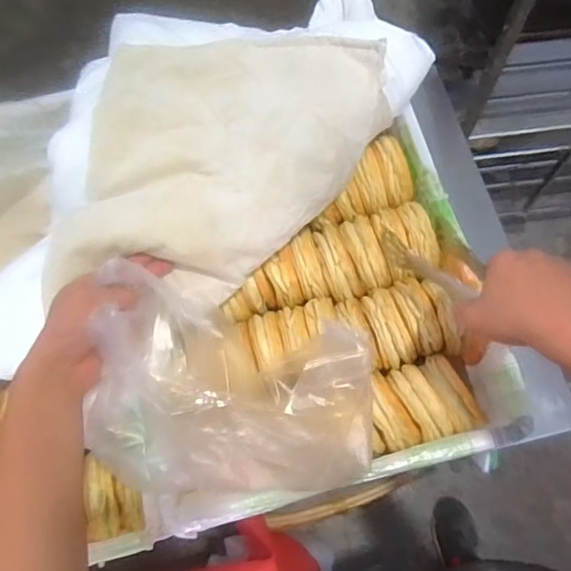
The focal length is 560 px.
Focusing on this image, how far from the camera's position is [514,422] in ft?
2.03

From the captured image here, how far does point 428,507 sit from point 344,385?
1118mm

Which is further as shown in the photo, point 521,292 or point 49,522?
point 521,292

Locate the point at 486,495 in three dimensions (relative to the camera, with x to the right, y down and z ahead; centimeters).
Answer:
(51.1, 53.5, 143.9)

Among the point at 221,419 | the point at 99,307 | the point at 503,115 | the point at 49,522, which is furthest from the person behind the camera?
the point at 503,115

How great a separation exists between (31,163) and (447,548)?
126.0 centimetres

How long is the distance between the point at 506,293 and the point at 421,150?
1.010 feet

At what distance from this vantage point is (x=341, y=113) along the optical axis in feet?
2.08

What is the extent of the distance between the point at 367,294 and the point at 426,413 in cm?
16.9

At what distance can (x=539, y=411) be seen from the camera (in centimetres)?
73.7

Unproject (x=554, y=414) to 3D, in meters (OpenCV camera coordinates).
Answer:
(0.352, 0.169, 0.740)

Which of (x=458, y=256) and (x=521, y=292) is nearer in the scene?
(x=521, y=292)

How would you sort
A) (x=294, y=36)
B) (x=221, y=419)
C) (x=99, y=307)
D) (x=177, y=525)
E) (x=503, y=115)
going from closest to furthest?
(x=221, y=419) < (x=99, y=307) < (x=177, y=525) < (x=294, y=36) < (x=503, y=115)

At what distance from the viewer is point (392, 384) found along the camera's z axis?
65.5 cm

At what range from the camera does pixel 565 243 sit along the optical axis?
5.533ft

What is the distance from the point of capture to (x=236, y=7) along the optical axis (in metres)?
2.28

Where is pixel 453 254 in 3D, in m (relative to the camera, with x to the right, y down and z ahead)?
(0.205, -0.038, 0.686)

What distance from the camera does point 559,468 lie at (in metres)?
1.50

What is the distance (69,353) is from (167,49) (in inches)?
15.10

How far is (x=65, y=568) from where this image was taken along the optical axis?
1.318 feet

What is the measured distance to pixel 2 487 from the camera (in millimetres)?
412

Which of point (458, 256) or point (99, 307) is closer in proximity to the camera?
point (99, 307)

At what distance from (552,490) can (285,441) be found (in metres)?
1.32
